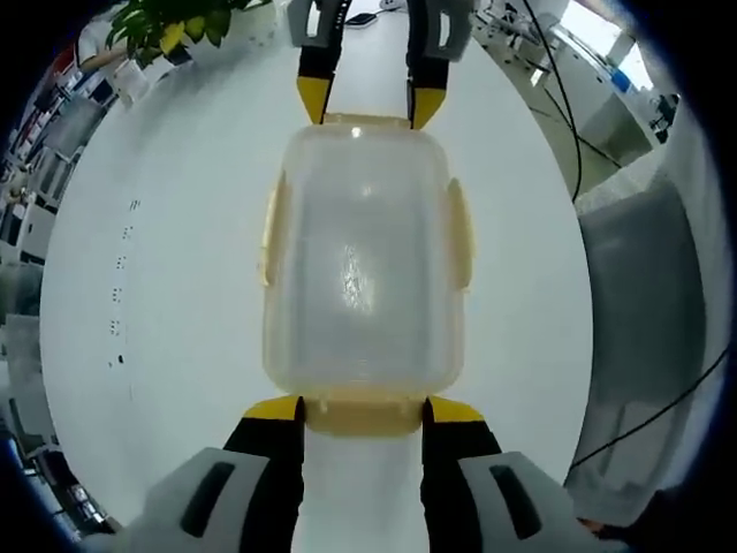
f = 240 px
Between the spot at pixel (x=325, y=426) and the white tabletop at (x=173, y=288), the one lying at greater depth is the white tabletop at (x=173, y=288).
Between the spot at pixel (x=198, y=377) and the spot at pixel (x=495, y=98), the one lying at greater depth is the spot at pixel (x=495, y=98).
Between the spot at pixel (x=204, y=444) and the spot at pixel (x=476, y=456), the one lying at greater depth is the spot at pixel (x=204, y=444).
